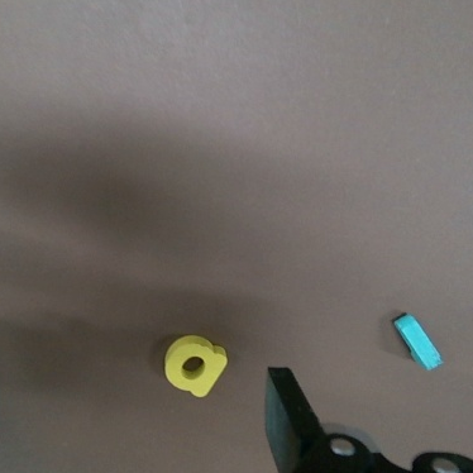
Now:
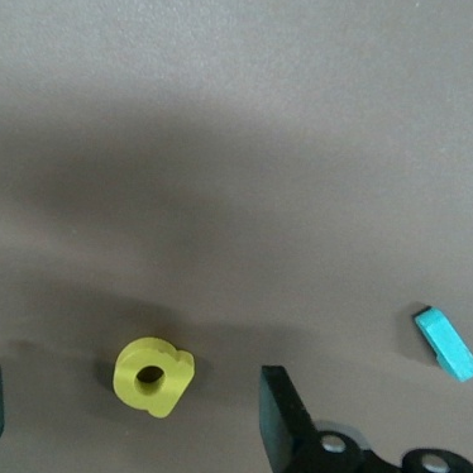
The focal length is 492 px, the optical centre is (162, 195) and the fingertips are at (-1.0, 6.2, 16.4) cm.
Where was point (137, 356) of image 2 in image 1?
[184, 349]
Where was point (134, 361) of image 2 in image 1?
[181, 353]
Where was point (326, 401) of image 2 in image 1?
[324, 384]
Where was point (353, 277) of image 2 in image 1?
[345, 289]
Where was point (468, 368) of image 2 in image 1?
[433, 360]
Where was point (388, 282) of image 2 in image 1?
[371, 292]
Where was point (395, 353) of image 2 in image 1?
[378, 349]
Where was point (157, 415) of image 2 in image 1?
[198, 395]
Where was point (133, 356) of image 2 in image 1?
[180, 349]
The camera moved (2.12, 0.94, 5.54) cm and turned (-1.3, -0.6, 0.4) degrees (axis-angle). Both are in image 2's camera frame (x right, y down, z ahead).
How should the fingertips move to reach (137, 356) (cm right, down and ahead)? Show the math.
Same point in image 1: (184, 349)
Lens distortion: small
With the camera's turn undone = (184, 349) rotated by (1.3, 0.6, -0.4) degrees = (190, 337)
Disparity in x = 190 − 137 = 53 px
Pixels from centre = 190 − 162 = 28 px
Depth = (focal length × move right − pixels from centre × move ahead) ÷ disparity = (492 × 2.12 − 28 × 5.54) ÷ 53 = (1043.04 − 155.12) ÷ 53 = 887.92 ÷ 53 = 16.8 cm
Right of the camera = (x − centre x) × depth ÷ focal length = (137 − 162) × 16.8 ÷ 492 = -0.9 cm
Down from the camera = (y − centre y) × depth ÷ focal length = (356 − 195) × 16.8 ÷ 492 = 5.5 cm
From the fingertips = (right, down, depth) − fingertips = (-0.9, 5.5, 16.8) − (-1.0, 6.2, 16.4) = (0.1, -0.7, 0.4) cm
Would the fingertips close on that exact spot? yes
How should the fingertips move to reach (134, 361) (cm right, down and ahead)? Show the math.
Same point in image 1: (181, 353)
Lens distortion: small
With the camera's turn undone = (181, 353) rotated by (1.3, 0.6, -0.4) degrees = (187, 341)
Disparity in x = 187 − 134 = 53 px
Pixels from centre = 187 − 162 = 25 px
Depth = (focal length × move right − pixels from centre × move ahead) ÷ disparity = (492 × 2.12 − 25 × 5.54) ÷ 53 = (1043.04 − 138.5) ÷ 53 = 904.54 ÷ 53 = 17.1 cm
Right of the camera = (x − centre x) × depth ÷ focal length = (134 − 162) × 17.1 ÷ 492 = -1.0 cm
Down from the camera = (y − centre y) × depth ÷ focal length = (361 − 195) × 17.1 ÷ 492 = 5.8 cm
From the fingertips = (right, down, depth) − fingertips = (-1.0, 5.8, 17.1) − (-1.0, 6.2, 16.4) = (0.0, -0.4, 0.7) cm
Would the fingertips close on that exact spot? maybe
